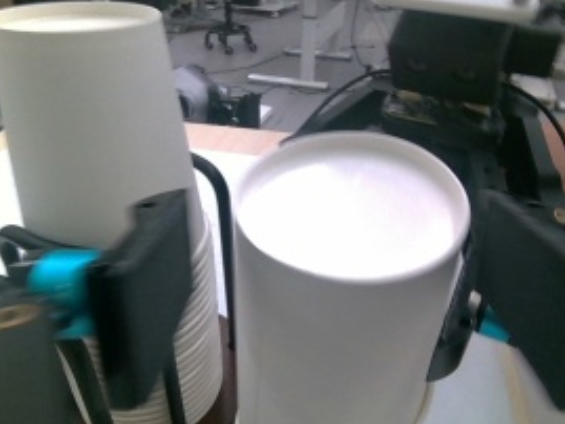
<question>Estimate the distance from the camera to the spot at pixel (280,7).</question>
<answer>Approx. 155.9 inches</answer>
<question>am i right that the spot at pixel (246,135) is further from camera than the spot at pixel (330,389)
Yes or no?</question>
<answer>Yes</answer>
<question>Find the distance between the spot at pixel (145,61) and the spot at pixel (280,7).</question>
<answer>Approx. 164.9 inches</answer>
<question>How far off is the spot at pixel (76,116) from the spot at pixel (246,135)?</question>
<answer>Approx. 17.7 inches</answer>
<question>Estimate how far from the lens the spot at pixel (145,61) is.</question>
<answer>Approx. 5.8 inches</answer>
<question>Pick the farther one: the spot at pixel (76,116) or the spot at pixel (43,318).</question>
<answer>The spot at pixel (76,116)</answer>
